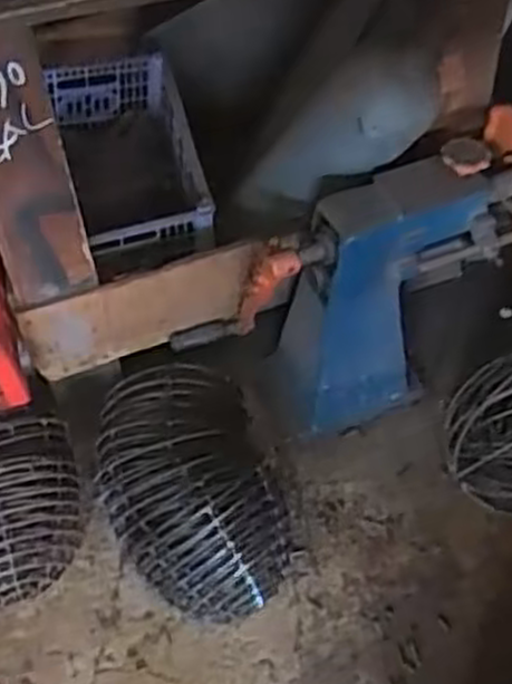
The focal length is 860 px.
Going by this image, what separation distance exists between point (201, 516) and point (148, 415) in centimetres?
19.9

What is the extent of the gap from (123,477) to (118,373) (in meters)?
0.223

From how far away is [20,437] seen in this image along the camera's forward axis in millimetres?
1304

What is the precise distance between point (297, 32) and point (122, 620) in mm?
1109

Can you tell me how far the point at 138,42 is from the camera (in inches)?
67.10

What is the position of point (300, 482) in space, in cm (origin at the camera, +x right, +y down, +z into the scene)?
(6.9, 21.9, 141.6)

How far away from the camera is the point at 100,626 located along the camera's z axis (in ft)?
4.240

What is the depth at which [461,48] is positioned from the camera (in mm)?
1176

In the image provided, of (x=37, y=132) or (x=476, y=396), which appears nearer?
(x=37, y=132)

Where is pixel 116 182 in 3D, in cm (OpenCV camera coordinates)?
(-26.0, -29.7, 157.6)

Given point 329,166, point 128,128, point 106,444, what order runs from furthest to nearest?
point 128,128
point 106,444
point 329,166

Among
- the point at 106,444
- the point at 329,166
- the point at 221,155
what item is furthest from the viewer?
the point at 221,155

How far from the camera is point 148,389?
4.532 ft

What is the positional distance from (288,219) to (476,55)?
1.212ft

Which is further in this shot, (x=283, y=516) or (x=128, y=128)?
(x=128, y=128)

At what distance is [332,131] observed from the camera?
1.164 m

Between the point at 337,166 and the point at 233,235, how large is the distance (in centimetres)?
22.8

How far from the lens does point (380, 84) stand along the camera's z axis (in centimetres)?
111.1

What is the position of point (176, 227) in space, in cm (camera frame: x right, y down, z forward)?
(-12.7, -18.4, 136.6)

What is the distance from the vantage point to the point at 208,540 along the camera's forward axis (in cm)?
122.6

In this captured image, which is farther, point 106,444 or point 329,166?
point 106,444

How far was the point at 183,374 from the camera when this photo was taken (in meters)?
1.389

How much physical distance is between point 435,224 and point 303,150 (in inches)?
8.26
